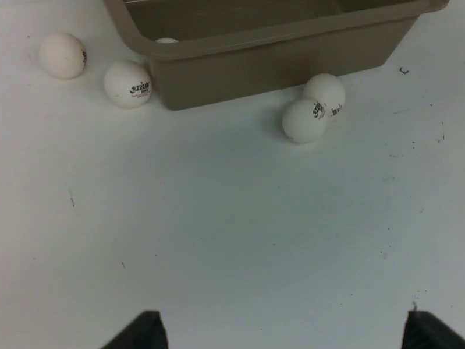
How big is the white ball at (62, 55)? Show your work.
Physical span ~ 3.9 cm
Endpoints: (62, 32), (62, 78)
Span in pixels = 78 - 32 = 46 px
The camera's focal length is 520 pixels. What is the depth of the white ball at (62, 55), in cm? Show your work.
Distance from the camera = focal length * physical span / span in pixels = 520 * 3.9 / 46 = 44.1 cm
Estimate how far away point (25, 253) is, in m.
0.371
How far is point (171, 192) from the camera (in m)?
0.420
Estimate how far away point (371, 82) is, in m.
0.541
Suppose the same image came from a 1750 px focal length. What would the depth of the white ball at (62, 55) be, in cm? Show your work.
Distance from the camera = focal length * physical span / span in pixels = 1750 * 3.9 / 46 = 148.4 cm
